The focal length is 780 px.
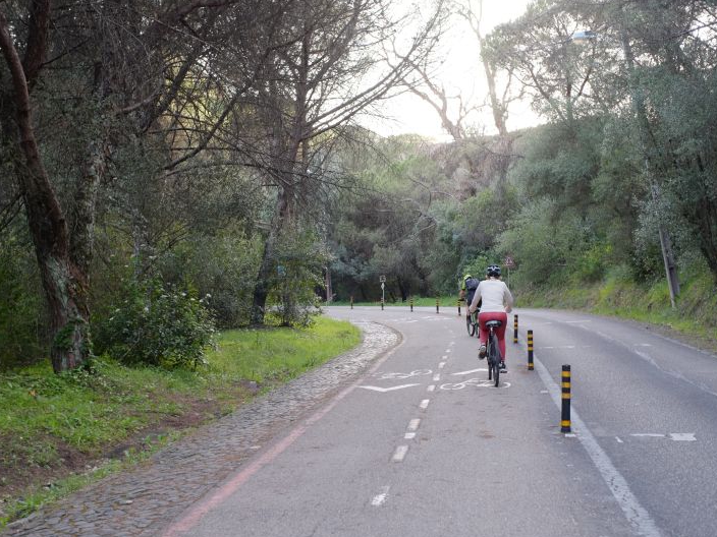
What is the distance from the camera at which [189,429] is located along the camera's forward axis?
1080 centimetres

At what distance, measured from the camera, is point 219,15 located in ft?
40.8

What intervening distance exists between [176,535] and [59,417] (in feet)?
14.6

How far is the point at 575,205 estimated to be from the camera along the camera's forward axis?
135 feet

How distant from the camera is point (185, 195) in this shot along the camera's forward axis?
1823 cm

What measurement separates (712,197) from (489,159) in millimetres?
31013

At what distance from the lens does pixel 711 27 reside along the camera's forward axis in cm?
1753

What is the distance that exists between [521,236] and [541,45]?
47.6ft

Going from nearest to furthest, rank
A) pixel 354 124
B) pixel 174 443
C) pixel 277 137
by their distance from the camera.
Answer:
pixel 174 443
pixel 277 137
pixel 354 124

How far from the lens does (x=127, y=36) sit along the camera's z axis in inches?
422

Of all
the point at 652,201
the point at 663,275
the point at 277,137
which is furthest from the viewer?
the point at 663,275

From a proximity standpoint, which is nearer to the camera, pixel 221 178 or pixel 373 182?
pixel 221 178

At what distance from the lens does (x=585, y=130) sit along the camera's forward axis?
36693mm

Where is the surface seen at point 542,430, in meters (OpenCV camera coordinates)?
(2.24, 1.98, 9.55)

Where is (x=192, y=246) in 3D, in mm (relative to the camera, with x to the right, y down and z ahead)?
(-4318, -570, 20388)

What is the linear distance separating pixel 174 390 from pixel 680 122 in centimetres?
1553

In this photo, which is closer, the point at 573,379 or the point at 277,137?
the point at 573,379

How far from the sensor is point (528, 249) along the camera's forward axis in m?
50.3

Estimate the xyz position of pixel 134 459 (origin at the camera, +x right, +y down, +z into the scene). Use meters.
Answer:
(-2.57, 2.20, 8.98)

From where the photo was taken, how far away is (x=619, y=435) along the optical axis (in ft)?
30.1

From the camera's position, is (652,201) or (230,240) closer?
(230,240)

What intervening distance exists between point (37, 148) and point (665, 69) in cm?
1854

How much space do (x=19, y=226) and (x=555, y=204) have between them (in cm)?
3351
